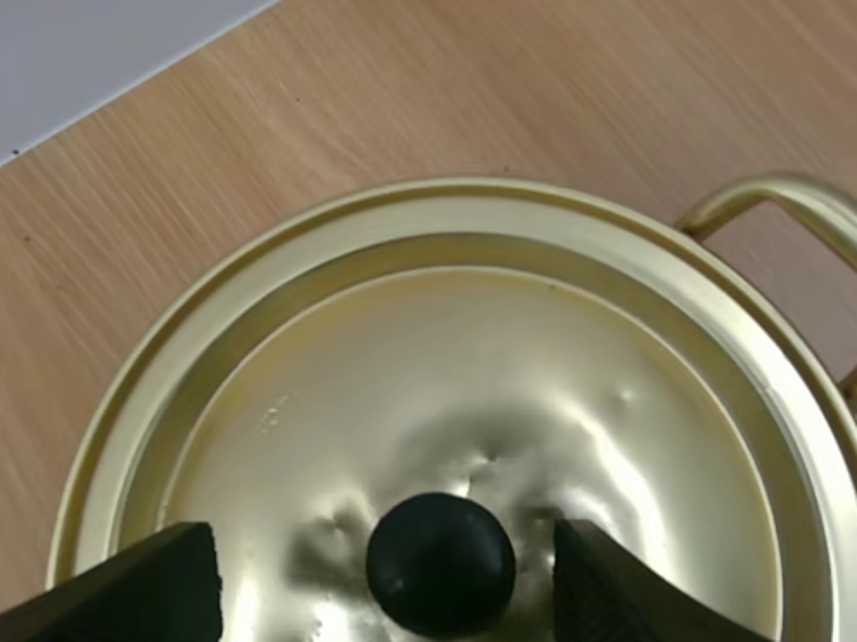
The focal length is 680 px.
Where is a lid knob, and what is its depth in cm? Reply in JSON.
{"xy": [441, 565], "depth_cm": 10.8}
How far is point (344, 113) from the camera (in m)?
0.242
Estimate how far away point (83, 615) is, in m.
0.084
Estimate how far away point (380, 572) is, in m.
0.109
